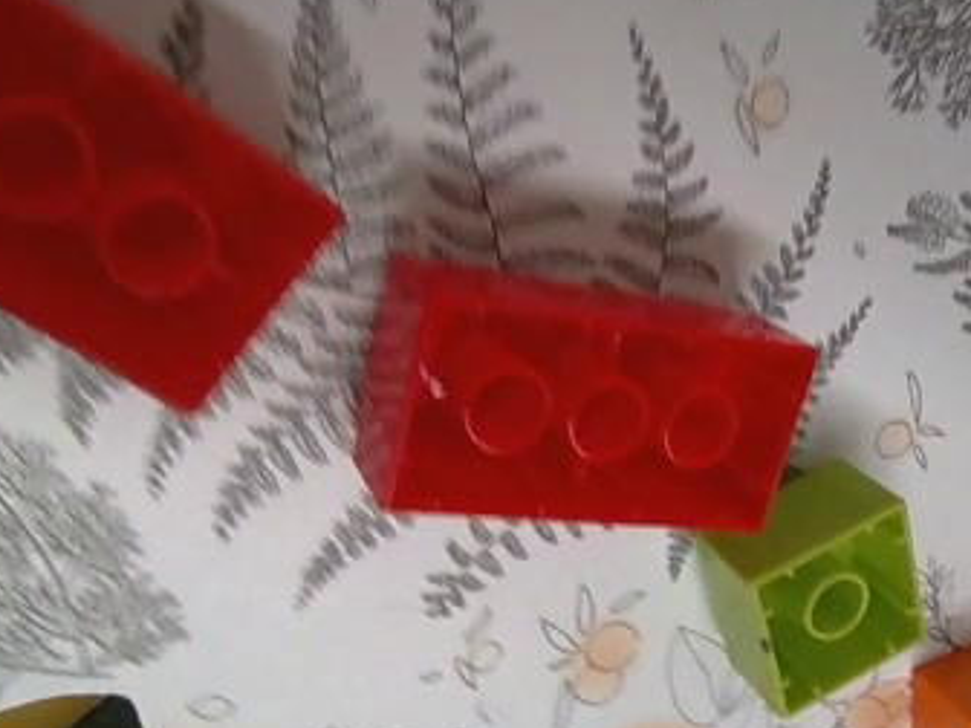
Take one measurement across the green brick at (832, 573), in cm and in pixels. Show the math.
Real size ≈ 3.8 cm
Edges: (724, 639), (909, 527)
Size in the image = √((909 − 724)² + (639 − 527)²) = 216 px
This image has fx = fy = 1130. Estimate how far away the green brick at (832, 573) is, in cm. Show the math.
Distance = focal length × real size ÷ size in the image = 1130 × 3.8 ÷ 216 = 19.9 cm
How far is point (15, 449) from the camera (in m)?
0.153
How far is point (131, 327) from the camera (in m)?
0.131
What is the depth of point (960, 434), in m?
0.223
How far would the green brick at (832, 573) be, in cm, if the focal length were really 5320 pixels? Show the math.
Distance = focal length × real size ÷ size in the image = 5320 × 3.8 ÷ 216 = 93.6 cm
